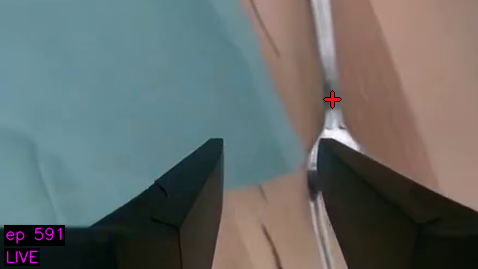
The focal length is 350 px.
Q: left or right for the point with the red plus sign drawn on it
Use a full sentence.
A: Measured against the claw, the point with the red plus sign drawn on it lies right.
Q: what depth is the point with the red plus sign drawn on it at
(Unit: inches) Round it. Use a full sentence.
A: Judging by eye, the point with the red plus sign drawn on it is 6 inches from the camera.
